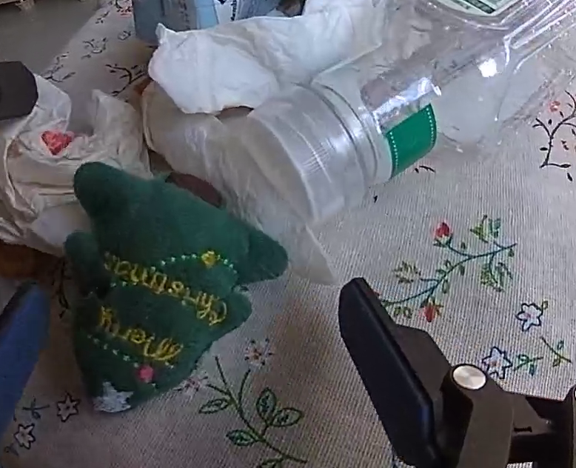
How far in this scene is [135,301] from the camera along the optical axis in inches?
4.38

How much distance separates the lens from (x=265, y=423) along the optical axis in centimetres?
11.8

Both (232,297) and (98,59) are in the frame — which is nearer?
(232,297)

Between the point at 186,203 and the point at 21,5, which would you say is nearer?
the point at 186,203

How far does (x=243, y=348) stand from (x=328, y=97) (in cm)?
7.6

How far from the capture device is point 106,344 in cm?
11.0

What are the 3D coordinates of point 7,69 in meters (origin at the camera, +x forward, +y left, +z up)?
(0.110, 0.082, 0.048)

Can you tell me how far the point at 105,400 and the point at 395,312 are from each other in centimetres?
8.6

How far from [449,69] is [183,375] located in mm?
118

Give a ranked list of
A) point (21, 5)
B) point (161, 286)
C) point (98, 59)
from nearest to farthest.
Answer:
point (161, 286) → point (98, 59) → point (21, 5)

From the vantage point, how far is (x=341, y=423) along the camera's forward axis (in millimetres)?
116

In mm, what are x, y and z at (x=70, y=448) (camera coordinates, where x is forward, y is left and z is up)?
(115, 60, -67)

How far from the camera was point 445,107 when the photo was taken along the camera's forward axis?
12.8cm

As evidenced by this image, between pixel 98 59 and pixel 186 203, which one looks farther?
pixel 98 59

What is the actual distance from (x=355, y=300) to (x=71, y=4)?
154.6 centimetres

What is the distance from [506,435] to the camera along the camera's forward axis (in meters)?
0.07

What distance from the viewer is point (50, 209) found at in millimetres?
128

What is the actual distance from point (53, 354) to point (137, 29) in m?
0.14

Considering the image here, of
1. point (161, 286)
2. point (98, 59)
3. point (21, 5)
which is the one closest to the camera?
point (161, 286)

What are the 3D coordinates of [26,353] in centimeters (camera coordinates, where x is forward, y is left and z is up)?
(8.9, 5.7, -2.9)

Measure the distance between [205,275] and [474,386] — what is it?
7.3 cm

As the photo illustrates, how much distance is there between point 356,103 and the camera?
4.82 inches

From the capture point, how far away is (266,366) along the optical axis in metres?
0.13
